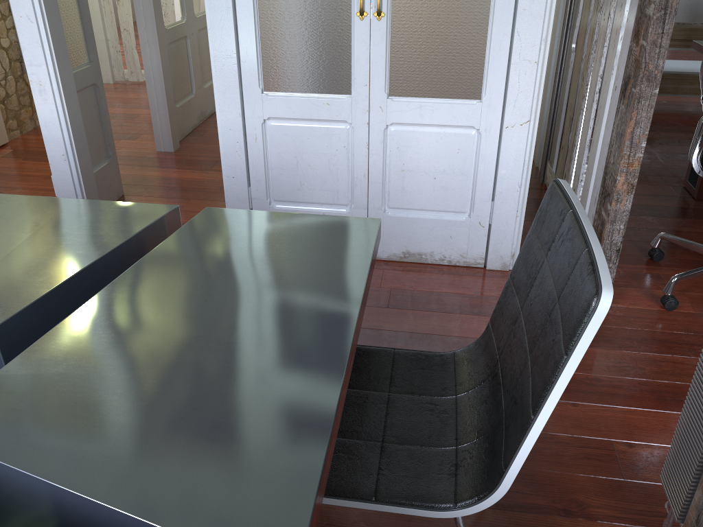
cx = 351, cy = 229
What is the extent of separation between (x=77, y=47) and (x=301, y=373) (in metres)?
2.42

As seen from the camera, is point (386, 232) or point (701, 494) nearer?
point (701, 494)

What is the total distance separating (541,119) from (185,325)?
2.98 m

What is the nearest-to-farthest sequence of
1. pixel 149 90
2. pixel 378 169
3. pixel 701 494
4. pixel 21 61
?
pixel 701 494
pixel 378 169
pixel 149 90
pixel 21 61

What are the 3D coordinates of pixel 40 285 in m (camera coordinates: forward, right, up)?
(1.30, -0.67, -0.12)

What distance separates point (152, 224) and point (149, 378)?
616 mm

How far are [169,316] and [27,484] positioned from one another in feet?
1.29

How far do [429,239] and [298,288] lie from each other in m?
1.40

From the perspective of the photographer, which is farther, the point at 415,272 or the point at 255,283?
the point at 415,272

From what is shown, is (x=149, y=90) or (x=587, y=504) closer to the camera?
(x=587, y=504)

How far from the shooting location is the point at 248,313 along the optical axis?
1.21 metres

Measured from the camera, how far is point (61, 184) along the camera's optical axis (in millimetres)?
2751

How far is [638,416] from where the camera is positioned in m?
1.86

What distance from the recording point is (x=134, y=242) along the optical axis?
4.97ft

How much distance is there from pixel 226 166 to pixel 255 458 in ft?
6.06

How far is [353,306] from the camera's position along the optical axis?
1.23 metres

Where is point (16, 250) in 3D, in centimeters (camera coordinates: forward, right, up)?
(144, -79, -5)

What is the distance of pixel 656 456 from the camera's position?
1.73 m

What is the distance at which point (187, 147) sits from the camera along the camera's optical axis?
4.02 m

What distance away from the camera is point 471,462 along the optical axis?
3.61 ft

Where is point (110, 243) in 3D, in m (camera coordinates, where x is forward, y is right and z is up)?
(1.47, -0.58, -0.03)

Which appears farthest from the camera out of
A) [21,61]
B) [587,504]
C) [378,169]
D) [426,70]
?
[21,61]

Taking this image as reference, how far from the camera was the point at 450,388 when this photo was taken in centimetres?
131
